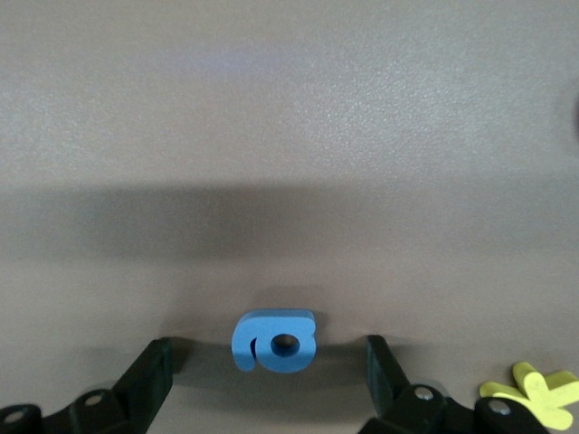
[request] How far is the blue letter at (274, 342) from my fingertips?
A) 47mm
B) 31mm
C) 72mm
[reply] B)
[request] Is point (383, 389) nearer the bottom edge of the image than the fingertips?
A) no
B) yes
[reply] B)
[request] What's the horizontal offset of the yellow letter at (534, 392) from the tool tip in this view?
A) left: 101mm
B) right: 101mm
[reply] B)
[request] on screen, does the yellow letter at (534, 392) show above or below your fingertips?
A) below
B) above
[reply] A)
